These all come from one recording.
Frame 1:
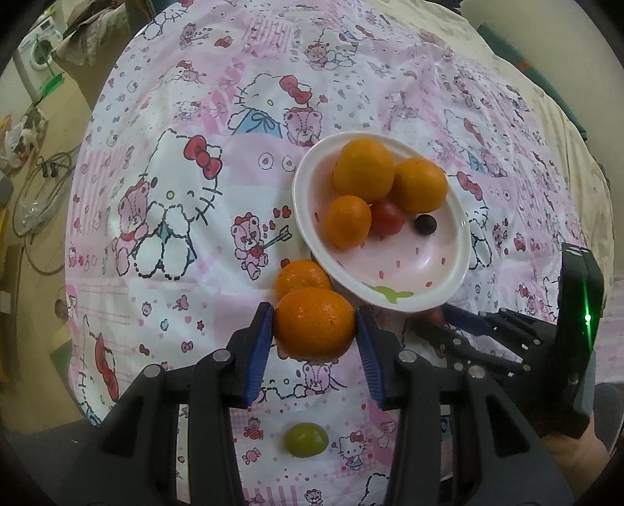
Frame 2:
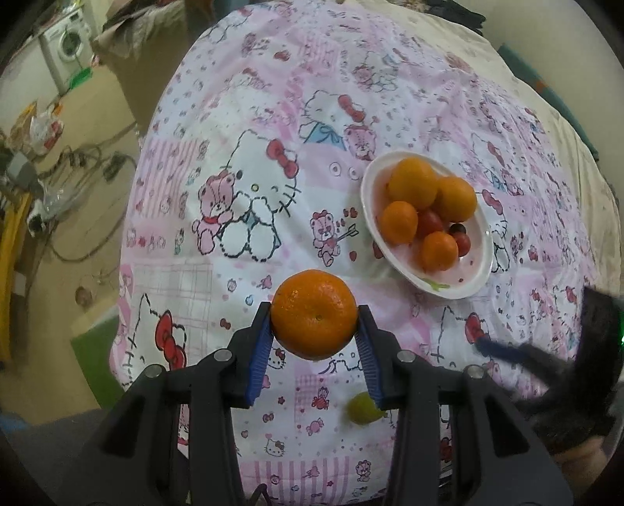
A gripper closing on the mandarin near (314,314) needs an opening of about 0.04m.
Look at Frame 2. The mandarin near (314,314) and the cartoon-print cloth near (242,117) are 0.24m apart.
